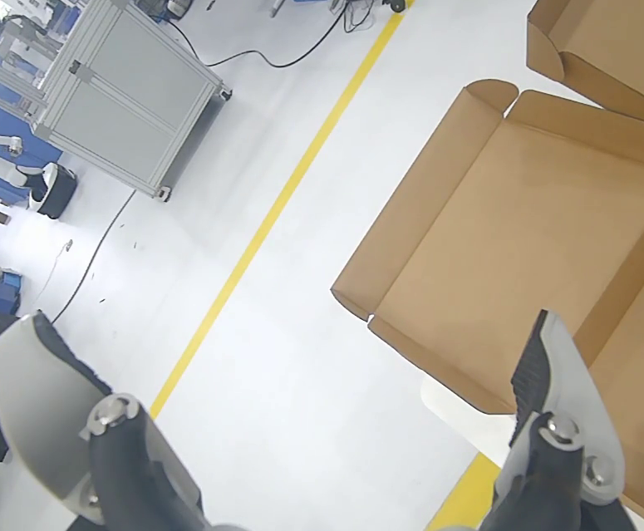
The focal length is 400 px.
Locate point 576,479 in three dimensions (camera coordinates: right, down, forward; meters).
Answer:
(0.049, 0.041, 0.070)

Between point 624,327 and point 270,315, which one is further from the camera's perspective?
point 270,315

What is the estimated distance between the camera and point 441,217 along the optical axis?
489mm

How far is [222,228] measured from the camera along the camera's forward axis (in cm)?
223.8

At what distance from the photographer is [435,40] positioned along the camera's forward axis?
5.626ft

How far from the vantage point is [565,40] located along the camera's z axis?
40.2 cm

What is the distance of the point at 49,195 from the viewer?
4.051m

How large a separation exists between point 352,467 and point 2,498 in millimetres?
2926

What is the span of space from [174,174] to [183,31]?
1.950m

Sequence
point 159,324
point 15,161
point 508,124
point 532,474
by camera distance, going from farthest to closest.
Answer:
point 15,161 > point 159,324 > point 508,124 > point 532,474

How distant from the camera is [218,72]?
3.097m

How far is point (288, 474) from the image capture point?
4.444 ft

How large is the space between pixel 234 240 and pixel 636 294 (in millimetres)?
1887

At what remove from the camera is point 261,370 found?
1649mm

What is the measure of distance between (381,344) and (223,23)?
323.3 cm

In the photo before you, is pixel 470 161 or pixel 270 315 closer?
pixel 470 161

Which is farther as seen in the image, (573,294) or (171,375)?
(171,375)

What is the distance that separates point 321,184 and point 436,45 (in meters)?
0.753

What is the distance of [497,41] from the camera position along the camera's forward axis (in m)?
1.495

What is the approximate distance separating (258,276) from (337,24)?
58.32 inches

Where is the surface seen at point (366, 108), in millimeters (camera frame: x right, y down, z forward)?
(200, -709, 1842)

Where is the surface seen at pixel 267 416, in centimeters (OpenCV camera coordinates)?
(-21.7, 59.5, 152.9)

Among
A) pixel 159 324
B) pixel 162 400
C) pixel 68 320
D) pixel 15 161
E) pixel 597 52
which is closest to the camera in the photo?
pixel 597 52
